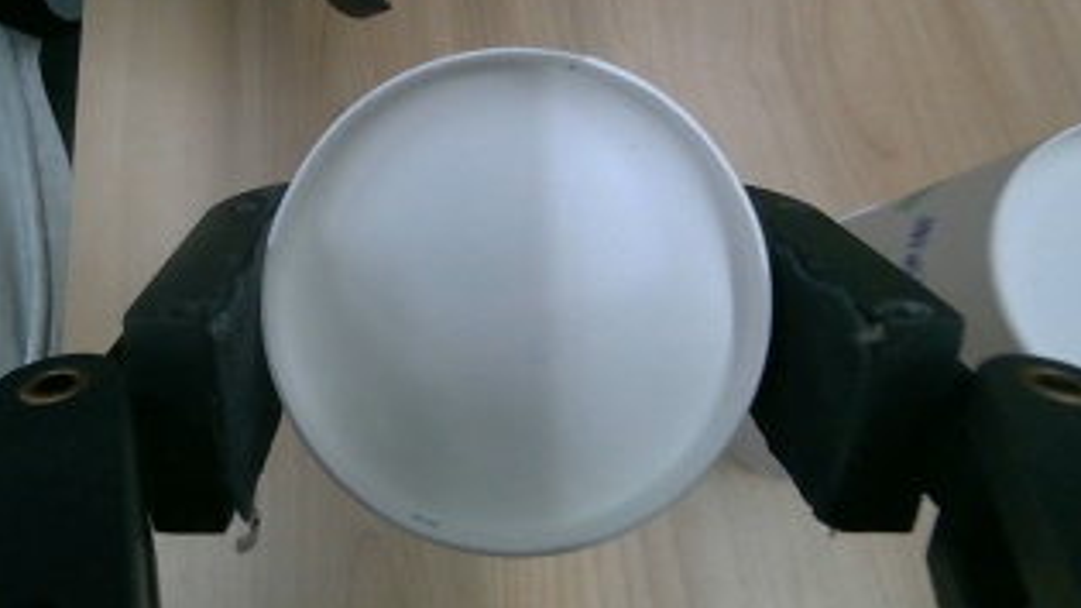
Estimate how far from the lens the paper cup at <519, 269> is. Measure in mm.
It's 80 millimeters away.

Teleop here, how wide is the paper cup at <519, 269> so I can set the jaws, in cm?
roughly 5.2 centimeters

